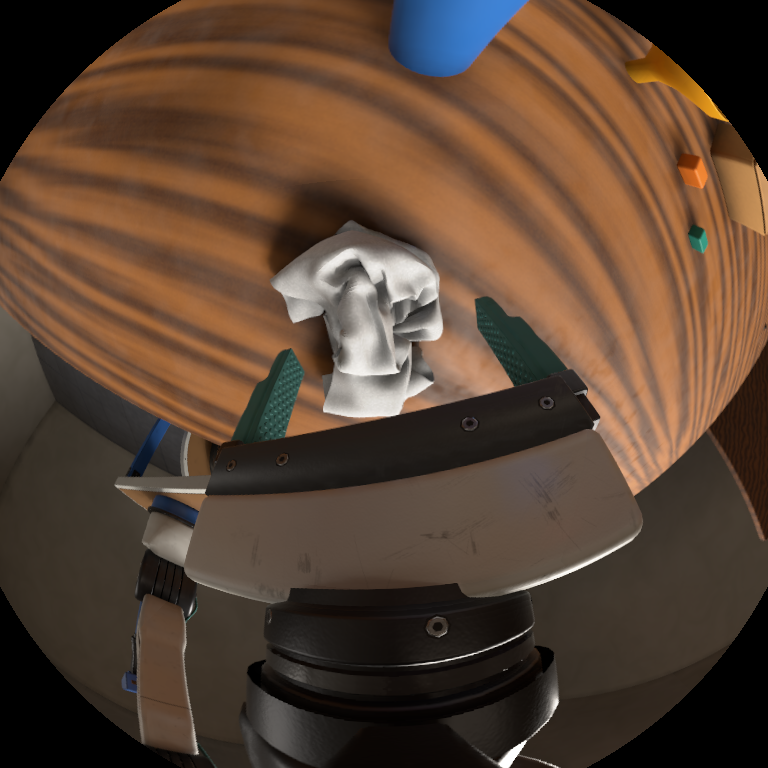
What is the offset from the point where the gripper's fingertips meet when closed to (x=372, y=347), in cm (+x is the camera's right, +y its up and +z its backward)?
(-0.7, -0.4, -2.2)

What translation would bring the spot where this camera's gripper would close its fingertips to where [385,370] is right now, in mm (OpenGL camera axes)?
(1, -19, -29)

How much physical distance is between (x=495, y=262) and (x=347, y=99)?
0.167 m

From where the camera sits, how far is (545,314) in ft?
0.679

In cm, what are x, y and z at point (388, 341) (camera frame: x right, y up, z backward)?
(0.3, 2.7, -16.4)

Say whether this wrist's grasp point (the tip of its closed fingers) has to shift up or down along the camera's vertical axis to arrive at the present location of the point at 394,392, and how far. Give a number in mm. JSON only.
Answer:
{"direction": "down", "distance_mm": 34}

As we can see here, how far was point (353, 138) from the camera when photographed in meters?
0.119

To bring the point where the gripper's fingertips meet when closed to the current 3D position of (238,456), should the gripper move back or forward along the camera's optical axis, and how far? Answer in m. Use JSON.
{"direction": "back", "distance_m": 0.078}

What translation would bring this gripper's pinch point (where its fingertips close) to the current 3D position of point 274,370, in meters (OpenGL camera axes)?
(-0.060, -0.021, 0.015)

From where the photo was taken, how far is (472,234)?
166 millimetres

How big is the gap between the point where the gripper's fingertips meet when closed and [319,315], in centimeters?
8.3

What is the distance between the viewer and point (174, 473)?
1.977 metres

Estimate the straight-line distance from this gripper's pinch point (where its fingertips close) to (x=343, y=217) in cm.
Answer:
9.4

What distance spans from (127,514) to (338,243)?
3.071 metres

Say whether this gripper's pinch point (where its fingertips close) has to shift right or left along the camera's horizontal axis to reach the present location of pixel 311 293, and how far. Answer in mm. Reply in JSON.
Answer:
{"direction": "left", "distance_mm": 49}

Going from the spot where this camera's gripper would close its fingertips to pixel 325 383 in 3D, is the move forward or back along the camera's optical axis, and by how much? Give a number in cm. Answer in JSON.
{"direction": "forward", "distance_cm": 9.6}

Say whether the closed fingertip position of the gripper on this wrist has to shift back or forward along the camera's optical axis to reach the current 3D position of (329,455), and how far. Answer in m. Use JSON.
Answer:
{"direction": "back", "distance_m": 0.086}

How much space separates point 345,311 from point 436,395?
0.152 m

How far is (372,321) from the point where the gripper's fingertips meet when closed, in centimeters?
1.7

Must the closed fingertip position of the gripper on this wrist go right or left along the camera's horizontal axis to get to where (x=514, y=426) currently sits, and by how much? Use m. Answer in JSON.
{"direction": "right", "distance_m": 0.030}
